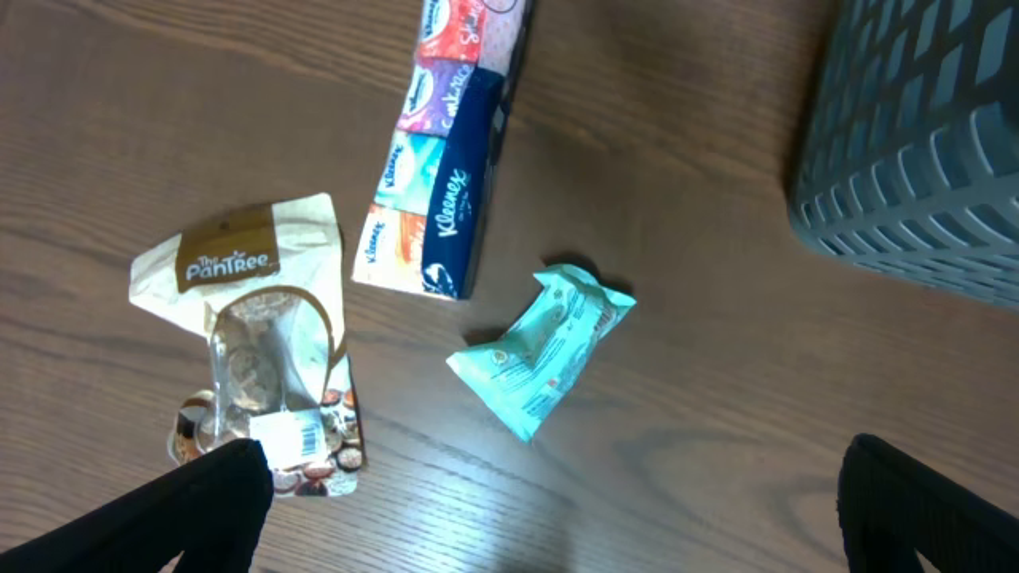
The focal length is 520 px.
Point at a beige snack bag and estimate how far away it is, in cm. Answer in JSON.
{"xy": [242, 279], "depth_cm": 36.1}
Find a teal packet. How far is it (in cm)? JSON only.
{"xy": [521, 371], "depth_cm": 34.8}
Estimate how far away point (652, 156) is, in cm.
39.6
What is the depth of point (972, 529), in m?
0.06
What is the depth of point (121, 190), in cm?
41.3
